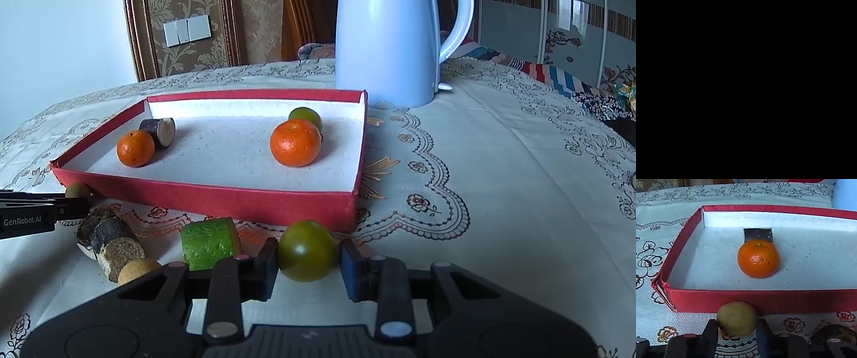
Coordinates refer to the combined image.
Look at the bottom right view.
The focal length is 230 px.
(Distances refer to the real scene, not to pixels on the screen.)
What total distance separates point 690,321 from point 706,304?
2.2 cm

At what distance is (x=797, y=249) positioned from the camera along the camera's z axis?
0.29 meters

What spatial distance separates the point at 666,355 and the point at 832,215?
0.33 metres

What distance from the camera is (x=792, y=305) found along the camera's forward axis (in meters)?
0.18

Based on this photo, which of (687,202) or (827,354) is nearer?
(827,354)

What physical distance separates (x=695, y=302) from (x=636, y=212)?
0.33 m

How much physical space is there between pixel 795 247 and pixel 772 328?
0.461 ft

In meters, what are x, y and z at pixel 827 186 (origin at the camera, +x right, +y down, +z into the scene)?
(0.245, -0.246, 0.623)

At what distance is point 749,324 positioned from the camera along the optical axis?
0.16 metres

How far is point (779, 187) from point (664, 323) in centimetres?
50.2

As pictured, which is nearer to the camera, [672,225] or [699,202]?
[672,225]

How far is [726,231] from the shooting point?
0.32 metres

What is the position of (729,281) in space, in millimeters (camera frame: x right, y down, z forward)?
(-17, 13, 231)

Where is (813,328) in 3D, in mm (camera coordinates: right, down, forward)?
(57, 50, 180)

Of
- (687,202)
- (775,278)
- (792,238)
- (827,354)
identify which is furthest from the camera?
(687,202)

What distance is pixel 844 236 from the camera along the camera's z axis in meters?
0.32

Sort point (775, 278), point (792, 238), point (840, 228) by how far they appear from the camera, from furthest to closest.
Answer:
point (840, 228) > point (792, 238) > point (775, 278)

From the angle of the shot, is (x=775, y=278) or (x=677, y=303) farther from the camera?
(x=775, y=278)

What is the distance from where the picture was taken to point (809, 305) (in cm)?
18.4

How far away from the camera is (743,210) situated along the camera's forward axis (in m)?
0.33

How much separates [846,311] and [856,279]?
0.199 ft

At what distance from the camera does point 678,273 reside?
0.22 m

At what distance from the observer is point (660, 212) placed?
1.321 feet
